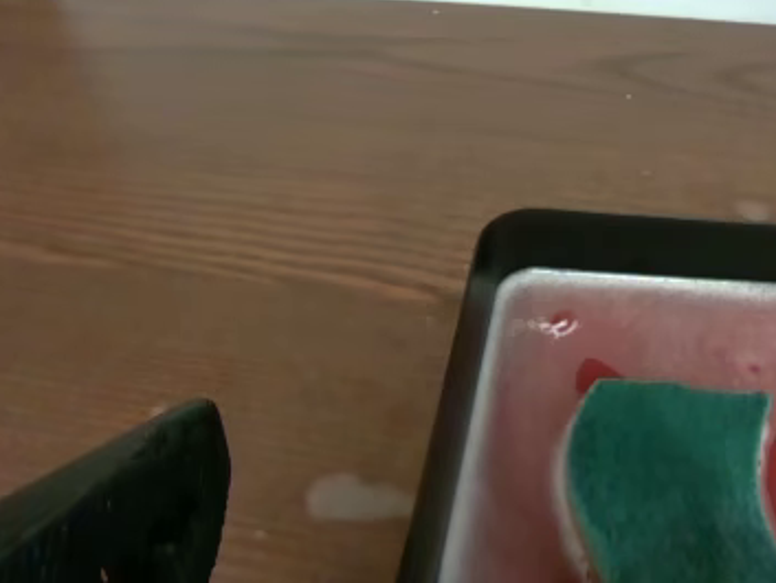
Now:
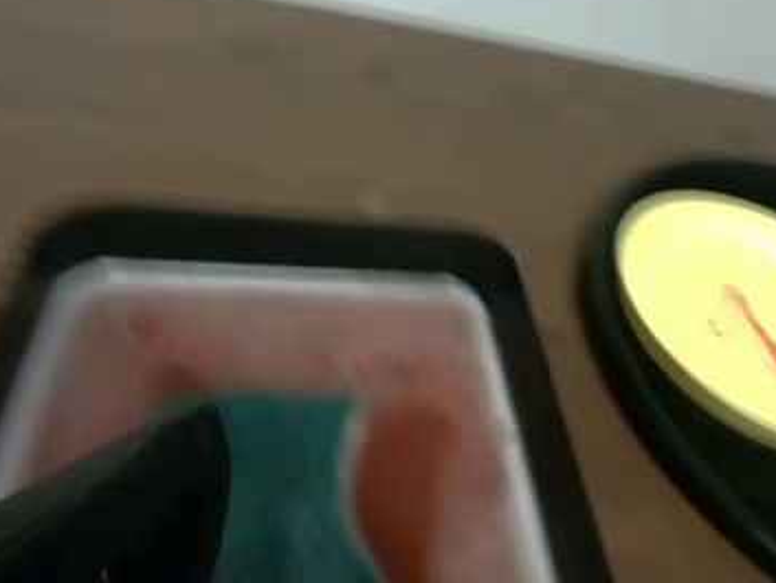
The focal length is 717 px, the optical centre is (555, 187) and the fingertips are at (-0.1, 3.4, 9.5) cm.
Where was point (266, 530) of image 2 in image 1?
[692, 518]
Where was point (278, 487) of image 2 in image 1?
[698, 478]
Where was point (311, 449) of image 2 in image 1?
[724, 447]
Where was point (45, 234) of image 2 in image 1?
[479, 235]
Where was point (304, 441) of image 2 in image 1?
[717, 437]
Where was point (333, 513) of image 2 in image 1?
[752, 510]
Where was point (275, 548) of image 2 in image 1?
[704, 537]
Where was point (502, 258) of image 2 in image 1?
out of view
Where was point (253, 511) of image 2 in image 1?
[678, 498]
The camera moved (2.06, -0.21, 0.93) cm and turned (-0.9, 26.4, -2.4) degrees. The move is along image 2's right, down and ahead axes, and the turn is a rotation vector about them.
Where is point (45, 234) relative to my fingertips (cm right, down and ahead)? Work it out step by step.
In image 1: (479, 235)
Lens distortion: too large to triangulate
Estimated depth ≈ 26.6 cm
Right of the camera ≈ -19.2 cm
Down from the camera ≈ 1.7 cm
Offset = (right, down, depth) - fingertips = (-19.2, 1.7, 26.6) - (-0.1, 3.4, 9.5) = (-19.1, -1.7, 17.1) cm
Between the fingers? no
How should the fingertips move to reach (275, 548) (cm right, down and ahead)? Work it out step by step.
In image 1: (704, 537)
Lens distortion: small
Corrected for the turn = (704, 537) rotated by (0.9, -26.4, 2.4) degrees = (353, 528)
Disparity in x = 353 - 275 = 78 px
Pixels from centre = 353 - 555 = -202 px
Depth = (focal length × move right - pixels from centre × move ahead) / disparity = (717 × 2.06 - (-202) × 0.93) / 78 = (1477.02 - (-187.86)) / 78 = 1664.88 / 78 = 21.3 cm
Right of the camera = (x - centre x) × depth / focal length = (275 - 555) × 21.3 / 717 = -8.3 cm
Down from the camera = (y - centre y) × depth / focal length = (548 - 187) × 21.3 / 717 = 10.7 cm
Offset = (right, down, depth) - fingertips = (-8.3, 10.7, 21.3) - (-0.1, 3.4, 9.5) = (-8.2, 7.3, 11.8) cm
Between the fingers? no
